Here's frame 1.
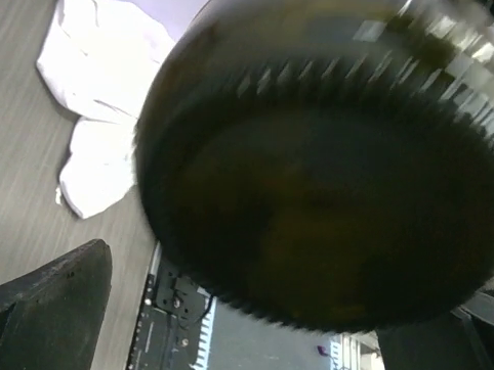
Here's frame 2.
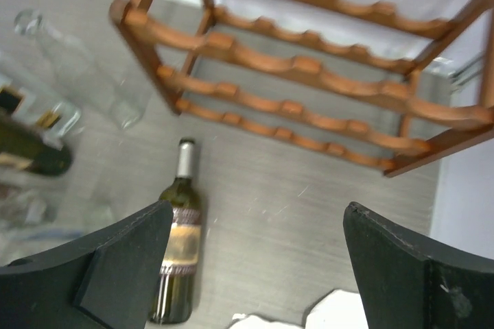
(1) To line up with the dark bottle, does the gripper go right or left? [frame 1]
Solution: right
